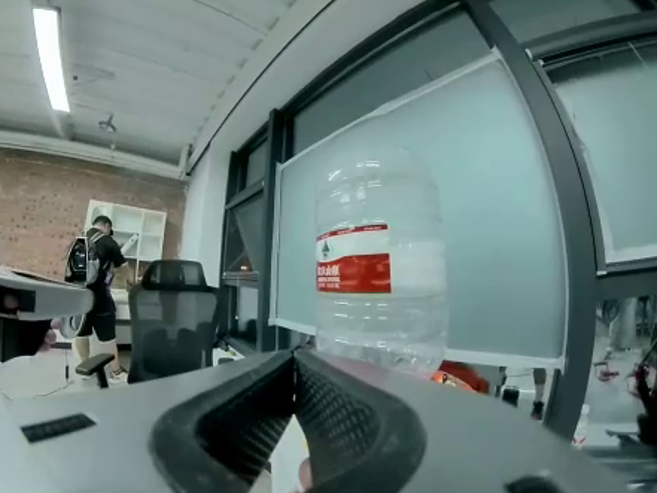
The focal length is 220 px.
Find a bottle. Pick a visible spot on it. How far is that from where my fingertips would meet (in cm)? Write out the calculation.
Where the fingertips would meet: at (286, 342), depth: about 10.7 cm
Bottle: at (380, 246), depth: about 30.8 cm
Forward = object depth - fingertip depth = 30.8 - 10.7 = 20.1 cm
Right of the fingertips: about 12.0 cm
Down from the fingertips: about -3.9 cm
Straight-line distance = sqrt(forward^2 + right^2 + down^2) = sqrt(20.1^2 + 12.0^2 + (-3.9)^2) = 23.7 cm
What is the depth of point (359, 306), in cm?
31.1
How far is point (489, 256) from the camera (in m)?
0.66
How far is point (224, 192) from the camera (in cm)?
246.0
